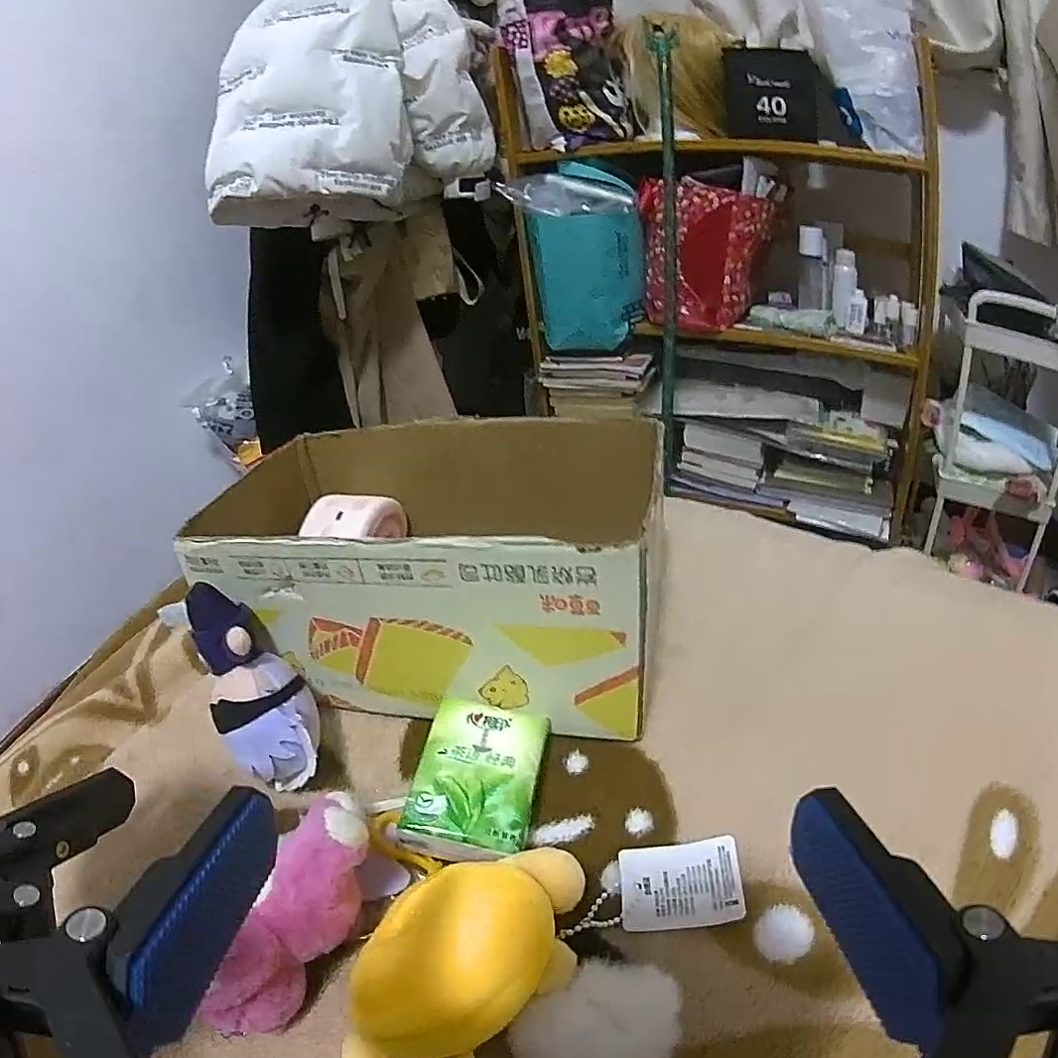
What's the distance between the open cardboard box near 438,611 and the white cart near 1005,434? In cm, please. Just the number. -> 88.3
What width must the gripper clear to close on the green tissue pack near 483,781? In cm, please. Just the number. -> 5.3
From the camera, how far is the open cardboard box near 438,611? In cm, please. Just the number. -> 26.6
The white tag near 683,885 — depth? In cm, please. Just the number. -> 23.5
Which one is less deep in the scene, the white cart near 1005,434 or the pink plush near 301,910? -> pink plush
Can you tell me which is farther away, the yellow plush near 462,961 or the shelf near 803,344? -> shelf
